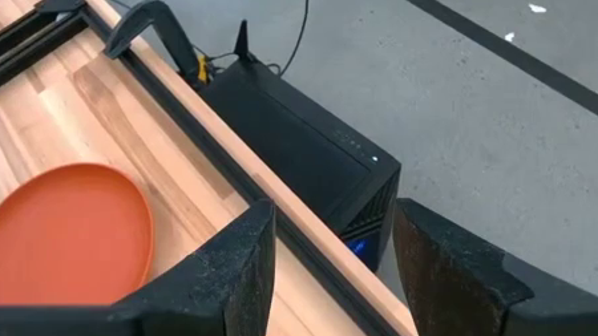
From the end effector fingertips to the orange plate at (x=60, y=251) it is 43 cm.
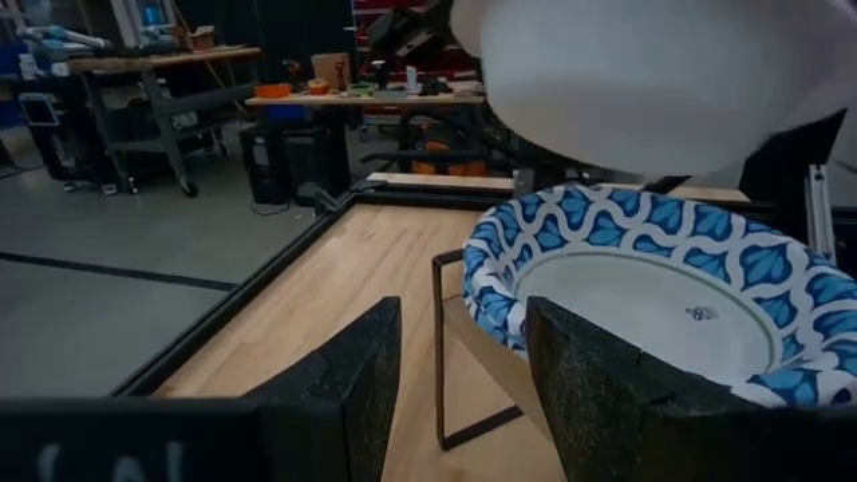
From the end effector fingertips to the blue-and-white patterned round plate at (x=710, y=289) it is 20 cm.
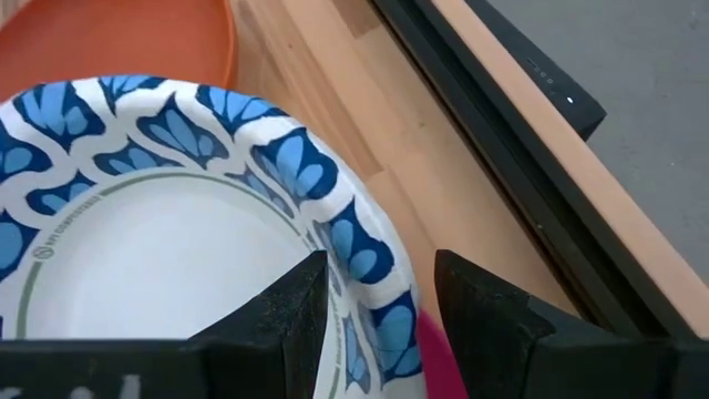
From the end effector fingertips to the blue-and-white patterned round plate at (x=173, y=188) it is 9 cm.
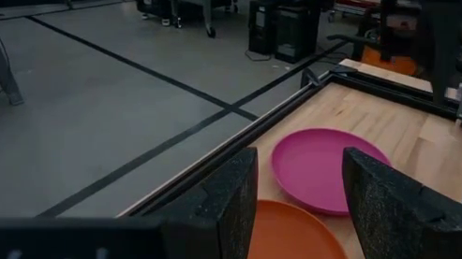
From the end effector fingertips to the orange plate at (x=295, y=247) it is 30 cm.
